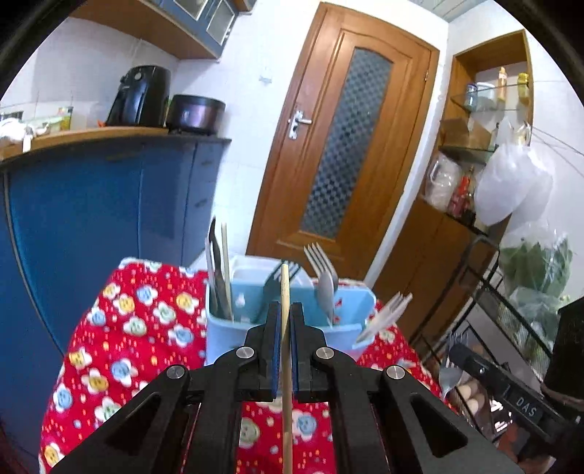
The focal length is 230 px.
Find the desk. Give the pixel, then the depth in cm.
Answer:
(138,350), 23.4 cm

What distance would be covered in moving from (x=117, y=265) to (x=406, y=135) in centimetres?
160.1

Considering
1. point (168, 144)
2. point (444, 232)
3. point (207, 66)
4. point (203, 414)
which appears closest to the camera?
point (203, 414)

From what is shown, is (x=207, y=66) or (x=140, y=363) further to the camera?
(x=207, y=66)

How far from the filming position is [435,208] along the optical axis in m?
1.000

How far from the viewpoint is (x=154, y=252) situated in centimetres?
82.7

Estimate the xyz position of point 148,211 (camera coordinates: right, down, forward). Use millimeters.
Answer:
(-504, -141, 701)

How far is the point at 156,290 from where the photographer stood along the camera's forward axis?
0.341m

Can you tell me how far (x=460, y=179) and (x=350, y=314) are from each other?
110.0cm

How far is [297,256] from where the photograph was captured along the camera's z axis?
1520 mm

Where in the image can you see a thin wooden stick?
[284, 291]

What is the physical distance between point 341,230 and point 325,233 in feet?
0.343

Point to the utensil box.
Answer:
(252,324)

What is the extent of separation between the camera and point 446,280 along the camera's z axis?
30.96 inches

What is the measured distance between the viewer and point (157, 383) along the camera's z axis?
0.190 ft

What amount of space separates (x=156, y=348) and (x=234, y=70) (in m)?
1.476

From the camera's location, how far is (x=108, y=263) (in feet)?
1.732

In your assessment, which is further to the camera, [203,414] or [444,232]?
[444,232]

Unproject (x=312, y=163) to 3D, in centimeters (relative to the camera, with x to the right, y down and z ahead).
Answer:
(14.7, -51.1, 126.1)

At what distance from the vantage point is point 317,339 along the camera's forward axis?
0.295ft
